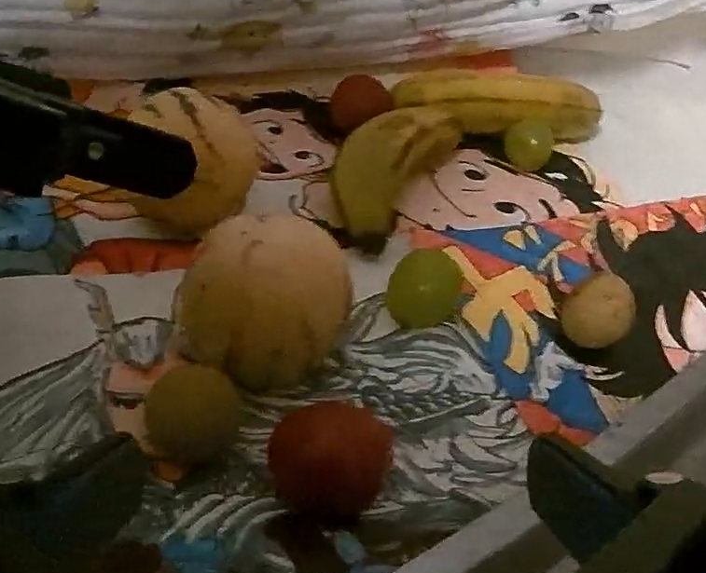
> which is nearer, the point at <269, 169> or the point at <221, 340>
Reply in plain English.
Of the point at <221, 340> and the point at <269, 169>, the one nearer the lens is the point at <221, 340>.
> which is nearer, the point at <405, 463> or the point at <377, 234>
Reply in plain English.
Of the point at <377, 234> and the point at <405, 463>, the one nearer the lens is the point at <405, 463>.
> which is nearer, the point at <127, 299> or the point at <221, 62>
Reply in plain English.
Of the point at <221, 62> and the point at <127, 299>, the one nearer the lens is the point at <127, 299>.
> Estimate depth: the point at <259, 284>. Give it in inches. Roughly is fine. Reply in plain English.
The point at <259, 284> is at a depth of 8 inches.
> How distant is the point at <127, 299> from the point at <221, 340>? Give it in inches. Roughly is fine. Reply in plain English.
Measured in 3D, the distance from the point at <221, 340> to the point at <127, 299> is 2 inches.
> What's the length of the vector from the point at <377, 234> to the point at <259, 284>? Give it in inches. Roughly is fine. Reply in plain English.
The point at <259, 284> lies at a distance from the point at <377, 234> of about 3 inches.
